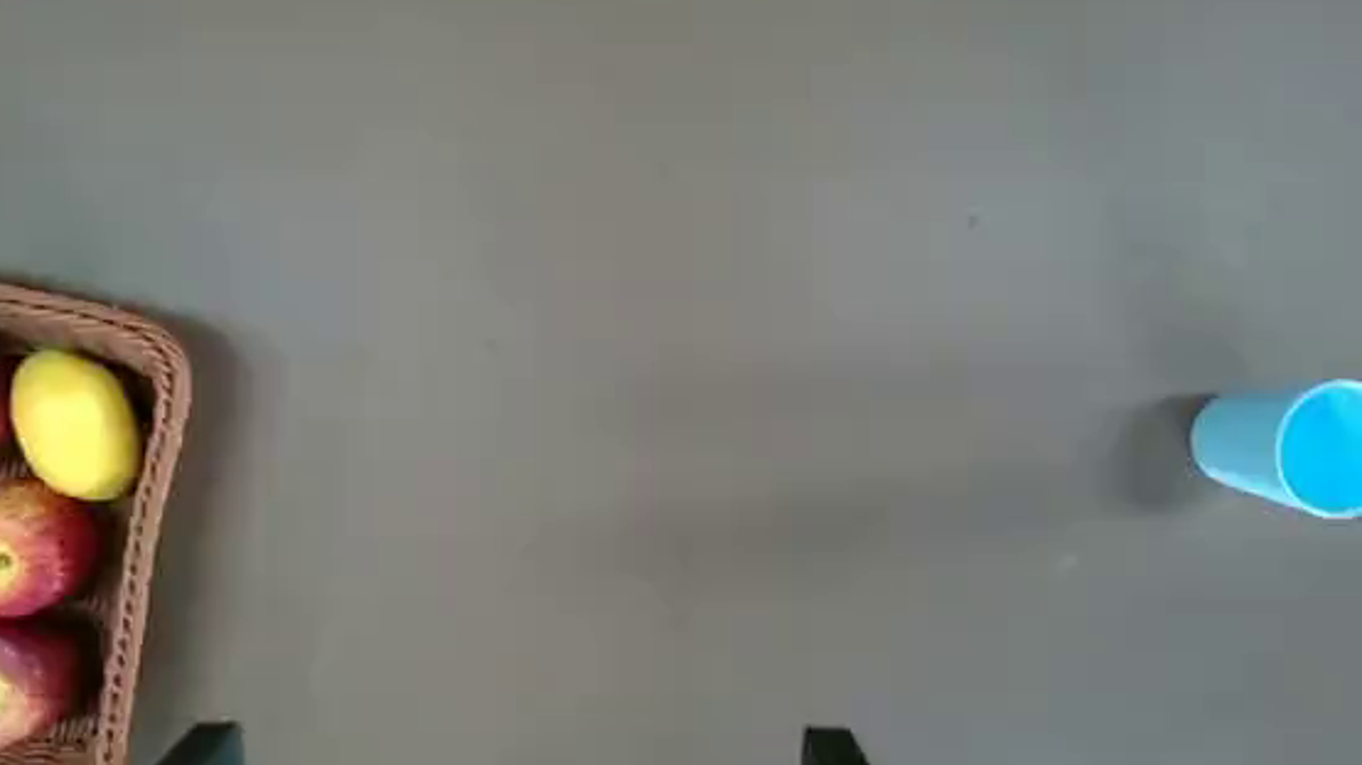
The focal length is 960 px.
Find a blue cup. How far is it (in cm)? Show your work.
Pixel: (1282, 443)
Edge pixels: (1275, 392), (1275, 500)
Size in pixels = 500 − 392 = 108 px
True size ≈ 6.2 cm
Distance = focal length × true size ÷ size in pixels = 960 × 6.2 ÷ 108 = 55.1 cm
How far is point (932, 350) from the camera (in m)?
0.59
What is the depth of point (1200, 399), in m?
0.61
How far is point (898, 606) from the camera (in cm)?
60.5
